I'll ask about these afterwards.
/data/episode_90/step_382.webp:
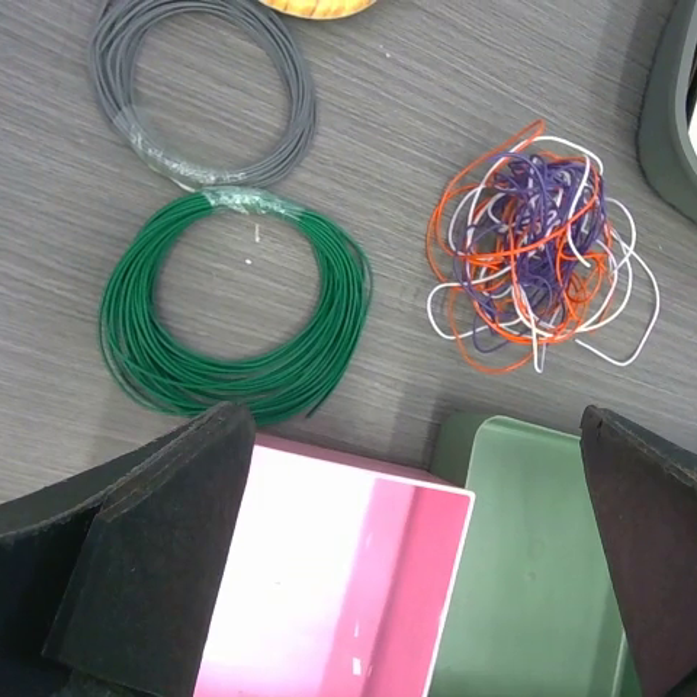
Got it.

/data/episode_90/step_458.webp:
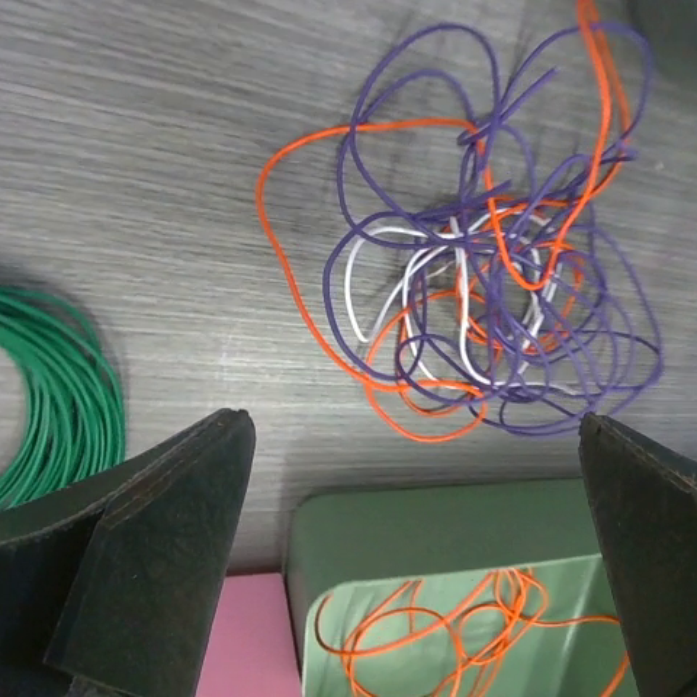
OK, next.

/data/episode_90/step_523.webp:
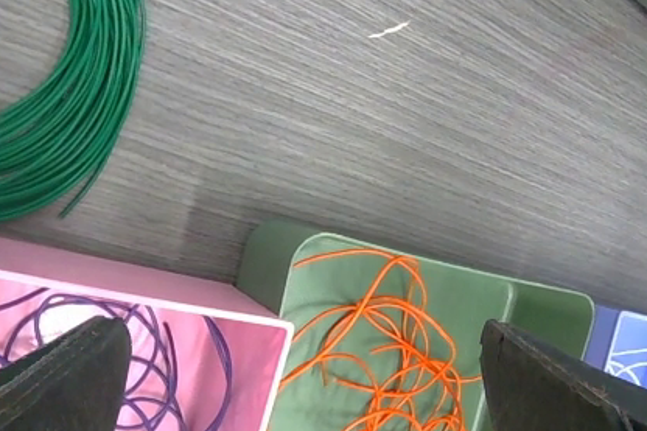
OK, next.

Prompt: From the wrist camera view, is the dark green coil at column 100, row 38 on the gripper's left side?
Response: yes

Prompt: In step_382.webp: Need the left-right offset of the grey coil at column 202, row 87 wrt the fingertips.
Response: To line the gripper up with the grey coil at column 202, row 87, it needs to move 12.3 cm to the left.

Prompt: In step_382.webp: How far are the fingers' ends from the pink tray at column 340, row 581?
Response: Measured from the fingertips, the pink tray at column 340, row 581 is 22.5 cm away.

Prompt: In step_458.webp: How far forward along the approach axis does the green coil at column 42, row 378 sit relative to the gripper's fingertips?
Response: Looking down the gripper's axis, the fingertips are behind the green coil at column 42, row 378 by 3.2 cm.

